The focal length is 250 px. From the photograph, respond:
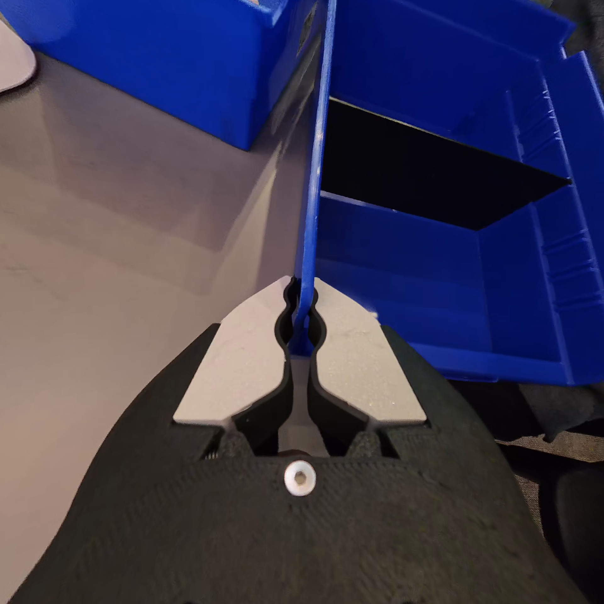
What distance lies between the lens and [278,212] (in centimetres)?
21.6

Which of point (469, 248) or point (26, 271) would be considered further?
point (469, 248)

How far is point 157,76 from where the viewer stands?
0.185 m

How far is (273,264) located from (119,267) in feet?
0.349

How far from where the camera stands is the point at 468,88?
0.251m

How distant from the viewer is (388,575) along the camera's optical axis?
3.8 centimetres

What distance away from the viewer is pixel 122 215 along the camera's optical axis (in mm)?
184

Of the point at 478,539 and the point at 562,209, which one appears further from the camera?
the point at 562,209

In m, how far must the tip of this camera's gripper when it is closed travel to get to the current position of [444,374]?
0.104

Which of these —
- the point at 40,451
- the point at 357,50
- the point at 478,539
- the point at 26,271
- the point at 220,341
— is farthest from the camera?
the point at 357,50

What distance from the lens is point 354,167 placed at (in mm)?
199

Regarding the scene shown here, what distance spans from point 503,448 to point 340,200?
421 mm

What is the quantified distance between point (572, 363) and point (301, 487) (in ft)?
0.724

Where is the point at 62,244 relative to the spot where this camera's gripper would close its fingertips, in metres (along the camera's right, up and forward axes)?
(-0.160, 0.028, 0.026)

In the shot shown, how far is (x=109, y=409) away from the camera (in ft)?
0.495

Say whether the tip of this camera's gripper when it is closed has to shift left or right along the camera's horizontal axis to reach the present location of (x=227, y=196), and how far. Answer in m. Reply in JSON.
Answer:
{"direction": "left", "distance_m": 0.061}

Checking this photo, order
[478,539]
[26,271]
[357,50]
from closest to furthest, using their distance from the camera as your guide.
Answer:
[478,539], [26,271], [357,50]

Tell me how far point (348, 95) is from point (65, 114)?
0.253m

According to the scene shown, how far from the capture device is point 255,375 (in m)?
0.074

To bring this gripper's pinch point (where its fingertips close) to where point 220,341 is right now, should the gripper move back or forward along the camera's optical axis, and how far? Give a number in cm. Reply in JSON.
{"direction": "back", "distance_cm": 5.6}

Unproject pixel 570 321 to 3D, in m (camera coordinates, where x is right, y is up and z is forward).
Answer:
(0.188, -0.014, 0.177)

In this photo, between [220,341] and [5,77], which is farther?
[5,77]

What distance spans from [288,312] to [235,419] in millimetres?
47

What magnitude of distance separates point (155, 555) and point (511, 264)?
0.915ft

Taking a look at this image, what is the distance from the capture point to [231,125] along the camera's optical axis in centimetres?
20.3

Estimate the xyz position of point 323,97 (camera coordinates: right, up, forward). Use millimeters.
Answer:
(11, 101, 126)

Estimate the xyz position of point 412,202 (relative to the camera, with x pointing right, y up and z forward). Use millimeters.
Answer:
(100, 89, 227)
